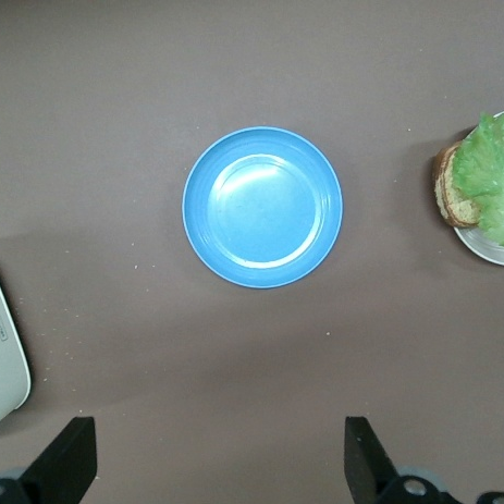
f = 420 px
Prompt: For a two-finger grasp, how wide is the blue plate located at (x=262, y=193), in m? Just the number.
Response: 0.197

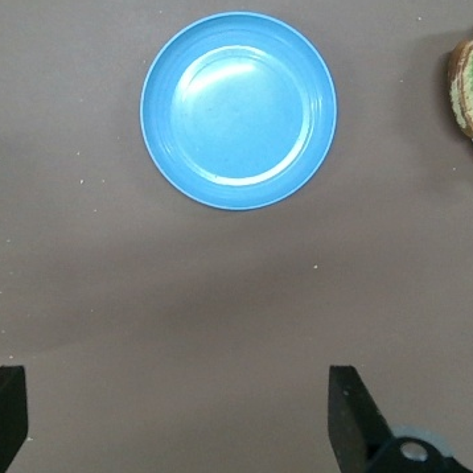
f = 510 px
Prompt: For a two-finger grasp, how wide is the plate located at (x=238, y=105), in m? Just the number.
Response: 0.198

